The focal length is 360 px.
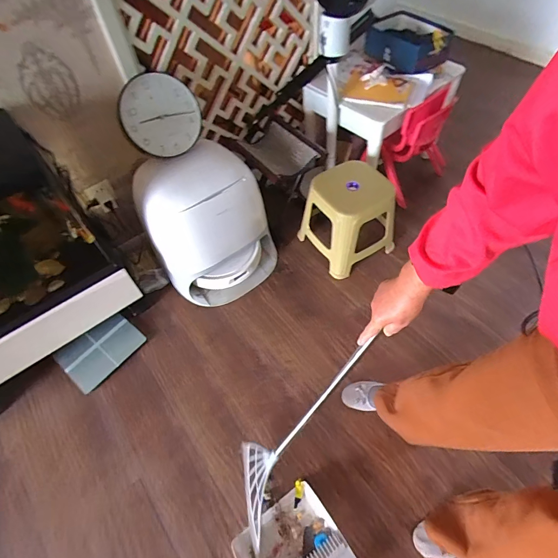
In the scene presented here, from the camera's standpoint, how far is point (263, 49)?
1.17 metres

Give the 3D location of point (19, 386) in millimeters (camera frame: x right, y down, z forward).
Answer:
(-862, 356, 1179)

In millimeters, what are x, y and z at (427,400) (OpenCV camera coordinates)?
(337, 275, 805)

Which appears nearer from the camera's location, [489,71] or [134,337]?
[134,337]

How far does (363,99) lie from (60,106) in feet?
3.10

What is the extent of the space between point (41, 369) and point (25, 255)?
0.43 meters

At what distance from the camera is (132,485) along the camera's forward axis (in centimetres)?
101.3

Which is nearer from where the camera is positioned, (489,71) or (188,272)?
(188,272)

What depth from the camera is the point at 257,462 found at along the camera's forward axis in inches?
36.52

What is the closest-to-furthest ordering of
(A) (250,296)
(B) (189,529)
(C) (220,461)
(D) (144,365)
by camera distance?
(B) (189,529) < (C) (220,461) < (D) (144,365) < (A) (250,296)

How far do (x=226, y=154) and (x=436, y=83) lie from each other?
78.8 centimetres

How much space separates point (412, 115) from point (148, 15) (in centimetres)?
86.2

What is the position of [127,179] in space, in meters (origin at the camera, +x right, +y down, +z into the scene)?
(-0.521, -0.341, 1.222)

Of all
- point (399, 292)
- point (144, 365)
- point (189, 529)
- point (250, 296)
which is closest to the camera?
point (399, 292)

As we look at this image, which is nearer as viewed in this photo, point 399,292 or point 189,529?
point 399,292

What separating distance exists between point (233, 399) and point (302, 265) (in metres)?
0.56

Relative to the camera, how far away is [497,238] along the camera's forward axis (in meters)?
0.42

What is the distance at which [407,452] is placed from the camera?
1018 millimetres

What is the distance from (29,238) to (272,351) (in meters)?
0.80

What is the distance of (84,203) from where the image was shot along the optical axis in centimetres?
120.3

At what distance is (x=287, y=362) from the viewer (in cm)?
118.2

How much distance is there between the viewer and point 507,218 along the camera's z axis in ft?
1.18

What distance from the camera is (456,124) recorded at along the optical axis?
1.43 metres
